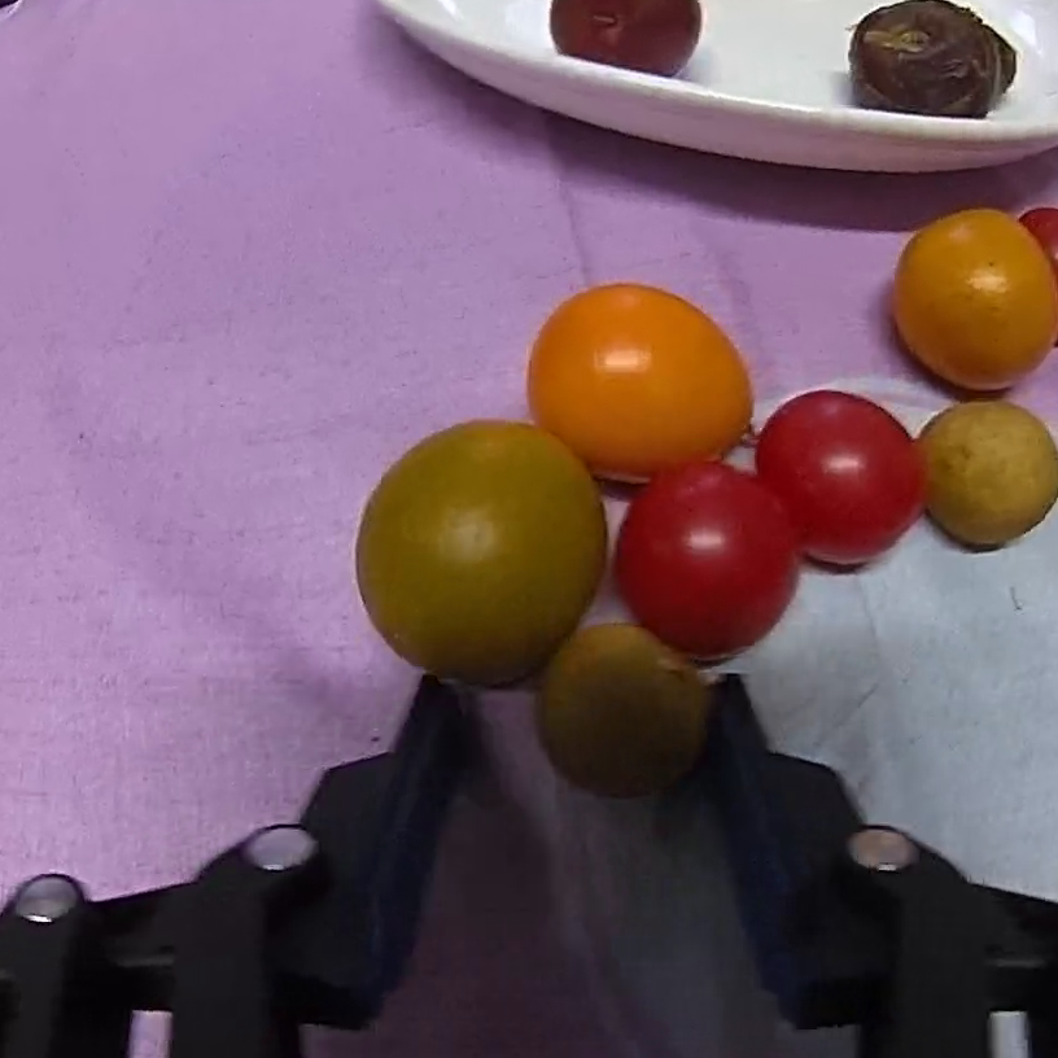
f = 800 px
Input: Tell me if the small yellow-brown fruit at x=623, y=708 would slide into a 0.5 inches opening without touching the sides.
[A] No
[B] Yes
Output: A
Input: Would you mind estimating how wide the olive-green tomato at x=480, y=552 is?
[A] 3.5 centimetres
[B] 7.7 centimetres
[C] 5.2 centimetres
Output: A
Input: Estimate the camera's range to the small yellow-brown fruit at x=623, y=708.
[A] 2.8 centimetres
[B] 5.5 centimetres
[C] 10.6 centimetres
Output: C
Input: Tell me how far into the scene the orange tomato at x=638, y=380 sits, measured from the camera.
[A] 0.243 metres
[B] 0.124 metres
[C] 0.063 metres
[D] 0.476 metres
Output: B
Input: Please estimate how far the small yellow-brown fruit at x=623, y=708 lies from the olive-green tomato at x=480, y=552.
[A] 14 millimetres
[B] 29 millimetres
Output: B
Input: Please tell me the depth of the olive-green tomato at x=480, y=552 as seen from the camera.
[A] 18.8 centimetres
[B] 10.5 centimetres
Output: B
